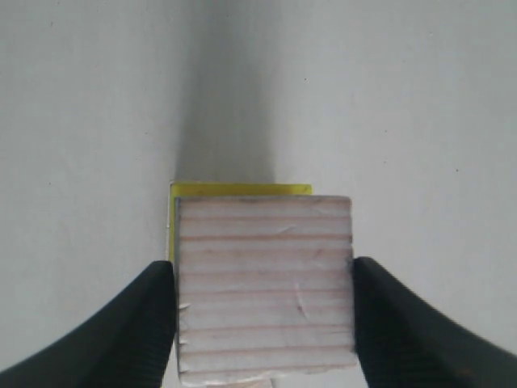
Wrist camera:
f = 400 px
- What's the planar correction from the current tool axis to the medium cube at (265, 279) in inches?
= right: 0.0; up: 0.4
